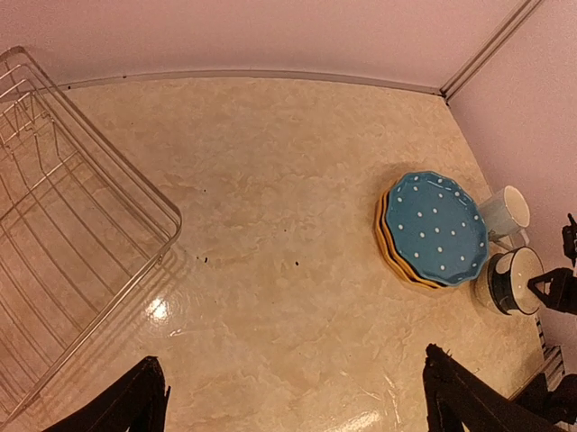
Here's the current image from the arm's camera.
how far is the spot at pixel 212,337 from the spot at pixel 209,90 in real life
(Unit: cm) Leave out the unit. 38.6
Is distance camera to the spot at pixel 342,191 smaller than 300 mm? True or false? False.
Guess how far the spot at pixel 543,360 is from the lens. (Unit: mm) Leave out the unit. 500
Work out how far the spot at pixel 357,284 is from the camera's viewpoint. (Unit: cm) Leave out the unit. 43.6
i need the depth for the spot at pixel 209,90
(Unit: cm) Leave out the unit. 49.6
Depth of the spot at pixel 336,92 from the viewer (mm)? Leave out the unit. 589
